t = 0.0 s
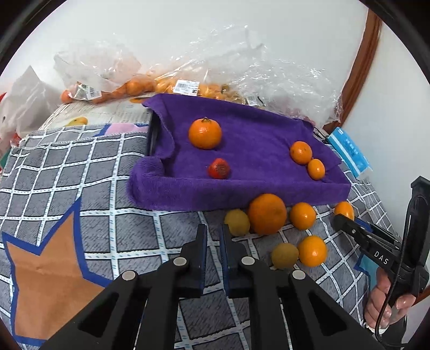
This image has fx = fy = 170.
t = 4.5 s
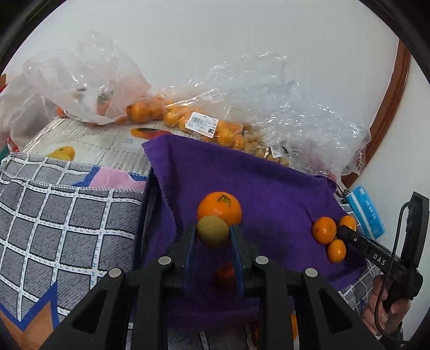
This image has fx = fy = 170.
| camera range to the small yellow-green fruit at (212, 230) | 4.4 inches |
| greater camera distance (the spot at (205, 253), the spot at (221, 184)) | the spot at (221, 184) |
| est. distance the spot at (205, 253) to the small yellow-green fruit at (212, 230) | 1.8 inches |
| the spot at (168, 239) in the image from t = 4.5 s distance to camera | 5.1 inches |
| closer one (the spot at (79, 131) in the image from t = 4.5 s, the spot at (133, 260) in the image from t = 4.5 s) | the spot at (133, 260) in the image from t = 4.5 s |
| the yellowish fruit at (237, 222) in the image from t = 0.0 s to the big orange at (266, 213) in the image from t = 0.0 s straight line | 1.1 inches |
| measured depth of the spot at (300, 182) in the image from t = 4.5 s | 11.0 inches |
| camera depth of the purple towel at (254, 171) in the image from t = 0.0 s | 8.4 inches |
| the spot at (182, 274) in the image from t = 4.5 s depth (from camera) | 2.8 inches |
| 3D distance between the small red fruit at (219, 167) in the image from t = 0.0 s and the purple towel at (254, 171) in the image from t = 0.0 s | 2.5 inches |
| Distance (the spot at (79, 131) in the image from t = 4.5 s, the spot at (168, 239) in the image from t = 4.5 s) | 9.5 inches |
